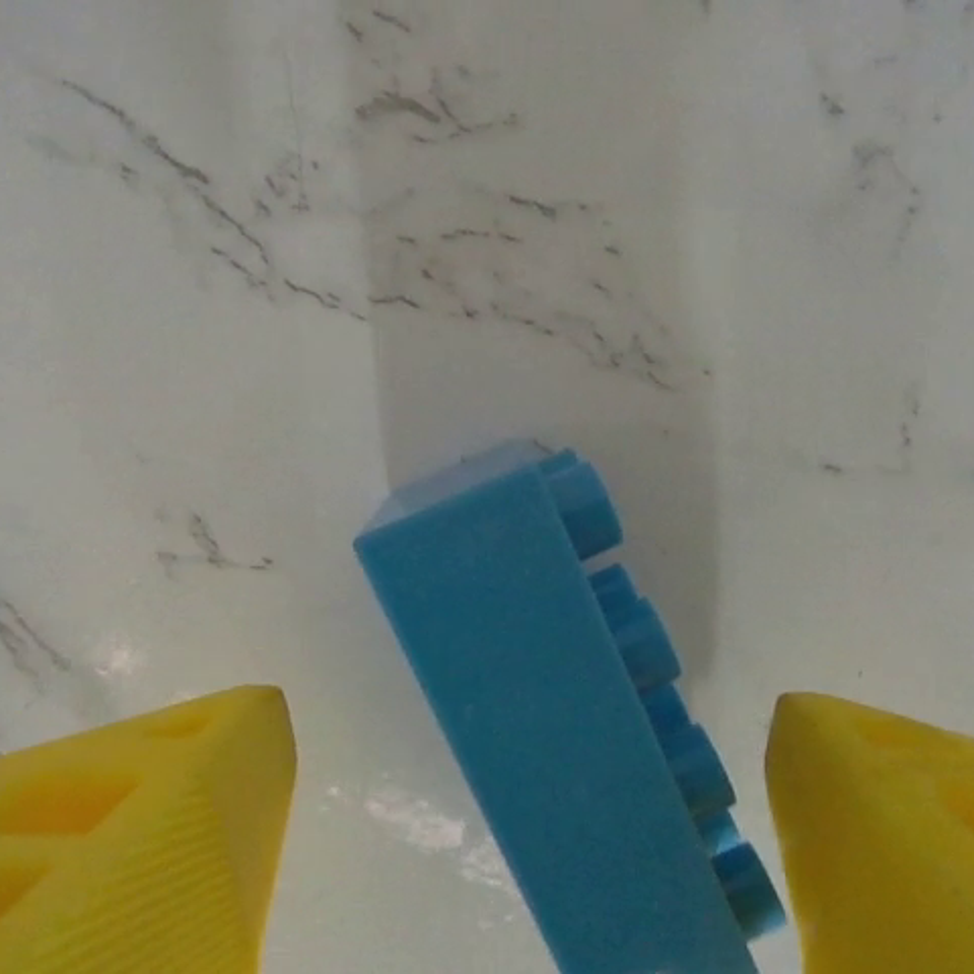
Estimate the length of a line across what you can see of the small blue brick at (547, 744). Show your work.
Physical span ≈ 2.3 cm
Opposite edges: (469, 781), (673, 685)
Span in the image = √((673 − 469)² + (781 − 685)²) = 225 px
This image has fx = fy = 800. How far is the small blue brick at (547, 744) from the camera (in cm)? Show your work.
Depth = focal length × physical span / span in the image = 800 × 2.3 / 225 = 8.2 cm
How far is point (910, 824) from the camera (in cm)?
6.3
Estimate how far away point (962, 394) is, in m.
0.108
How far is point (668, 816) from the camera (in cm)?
7.9
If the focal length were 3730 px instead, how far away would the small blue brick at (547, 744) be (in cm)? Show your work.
Depth = focal length × physical span / span in the image = 3730 × 2.3 / 225 = 38.1 cm
